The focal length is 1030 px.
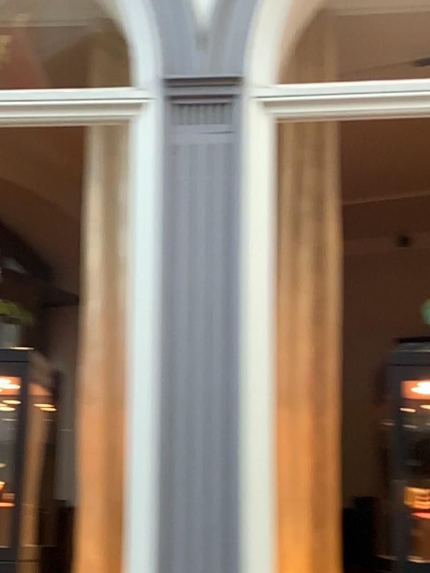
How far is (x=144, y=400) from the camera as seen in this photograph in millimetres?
3258

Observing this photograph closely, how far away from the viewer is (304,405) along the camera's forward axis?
10.8ft

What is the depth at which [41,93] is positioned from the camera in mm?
3609

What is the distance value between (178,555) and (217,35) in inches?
69.0

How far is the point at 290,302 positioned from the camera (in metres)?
3.37

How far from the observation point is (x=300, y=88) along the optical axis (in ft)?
11.5

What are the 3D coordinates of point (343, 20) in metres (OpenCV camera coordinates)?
(0.56, -1.17, 4.61)

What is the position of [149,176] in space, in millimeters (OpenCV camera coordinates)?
(-219, -366, 3433)

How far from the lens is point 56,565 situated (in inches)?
164

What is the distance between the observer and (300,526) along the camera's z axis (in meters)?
3.22

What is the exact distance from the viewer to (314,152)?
3496 mm

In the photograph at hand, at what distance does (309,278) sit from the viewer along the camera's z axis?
337cm

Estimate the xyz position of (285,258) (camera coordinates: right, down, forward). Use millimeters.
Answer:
(230, -90, 3404)
